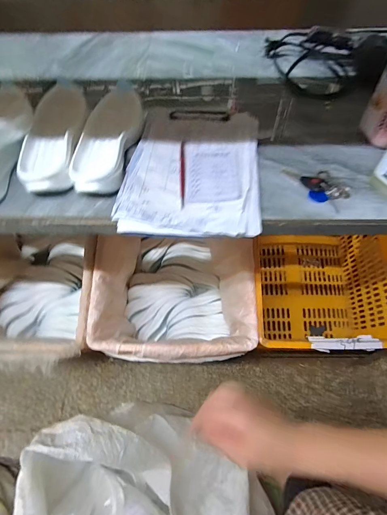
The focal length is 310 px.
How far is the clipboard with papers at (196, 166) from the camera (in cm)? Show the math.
Opposite edges: (112, 208), (260, 208)
Actual span: about 25.3 cm
Span in the image = 260 - 112 = 148 px
Distance = focal length * actual span / span in the image = 310 * 25.3 / 148 = 53.0 cm
